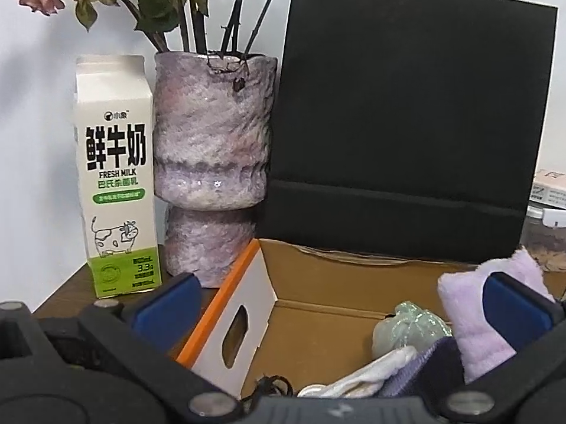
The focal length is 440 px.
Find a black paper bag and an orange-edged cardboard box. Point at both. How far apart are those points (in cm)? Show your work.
Black paper bag: pixel (409, 111), depth ~ 39.9 cm
Orange-edged cardboard box: pixel (297, 313), depth ~ 41.3 cm
Gap in the image plane ~ 22.1 cm
Depth gap = 41.3 - 39.9 = 1.4 cm
Total distance = sqrt(gap in the image plane**2 + depth gap**2) = sqrt(22.1**2 + 1.4**2) = 22.1 cm
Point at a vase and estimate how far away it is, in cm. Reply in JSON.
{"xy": [212, 103], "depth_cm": 38.2}
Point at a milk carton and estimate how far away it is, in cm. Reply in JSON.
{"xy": [113, 94], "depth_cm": 35.5}
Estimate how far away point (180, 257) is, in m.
0.432
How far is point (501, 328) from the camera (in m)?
0.120
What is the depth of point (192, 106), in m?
0.380
